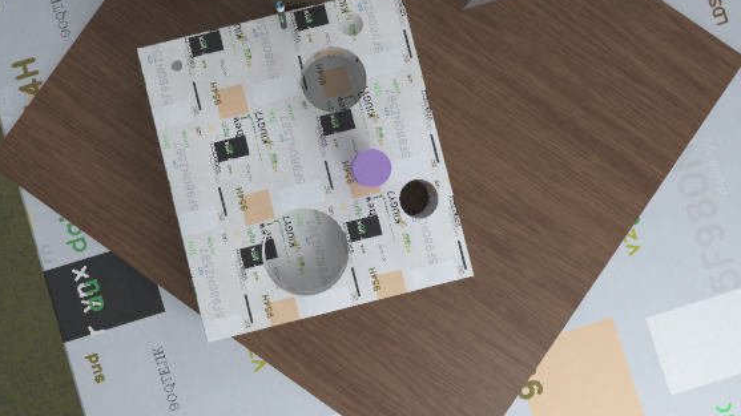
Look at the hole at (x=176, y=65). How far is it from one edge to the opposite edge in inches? 0.3in
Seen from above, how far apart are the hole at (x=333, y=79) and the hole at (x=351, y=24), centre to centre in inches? 1.4in
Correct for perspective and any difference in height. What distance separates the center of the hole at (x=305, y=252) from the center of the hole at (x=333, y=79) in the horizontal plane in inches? 4.1in
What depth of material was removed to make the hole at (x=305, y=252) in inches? 0.9in
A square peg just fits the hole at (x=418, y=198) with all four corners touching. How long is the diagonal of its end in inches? 0.9in
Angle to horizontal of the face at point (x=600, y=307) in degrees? 0 degrees
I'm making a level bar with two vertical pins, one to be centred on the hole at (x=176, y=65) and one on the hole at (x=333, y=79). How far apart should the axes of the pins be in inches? 3.7in
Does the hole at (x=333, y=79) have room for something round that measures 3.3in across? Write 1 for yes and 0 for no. 0
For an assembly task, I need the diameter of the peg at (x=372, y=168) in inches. 0.8in
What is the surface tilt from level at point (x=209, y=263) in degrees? 0 degrees
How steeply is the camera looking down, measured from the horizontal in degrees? 86 degrees
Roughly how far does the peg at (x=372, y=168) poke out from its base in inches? 1.9in
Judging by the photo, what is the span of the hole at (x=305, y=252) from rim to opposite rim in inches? 2.0in
